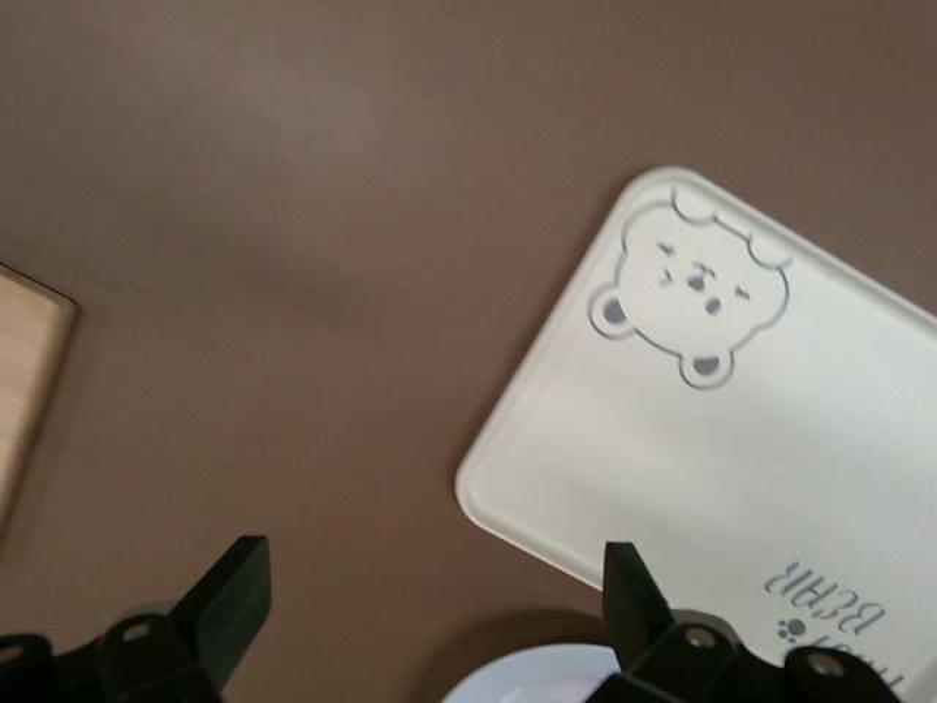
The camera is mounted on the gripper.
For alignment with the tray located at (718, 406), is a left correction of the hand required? nope
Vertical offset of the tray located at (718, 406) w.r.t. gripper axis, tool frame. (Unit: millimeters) 12 millimeters up
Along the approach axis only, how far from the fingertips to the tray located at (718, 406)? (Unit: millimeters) 212 millimeters
